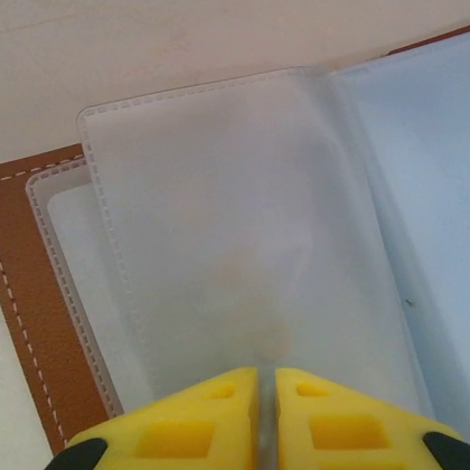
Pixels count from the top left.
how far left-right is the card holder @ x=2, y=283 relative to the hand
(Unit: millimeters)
58 millimeters to the left.

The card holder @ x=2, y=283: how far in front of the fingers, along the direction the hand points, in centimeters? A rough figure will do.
1 centimeter.

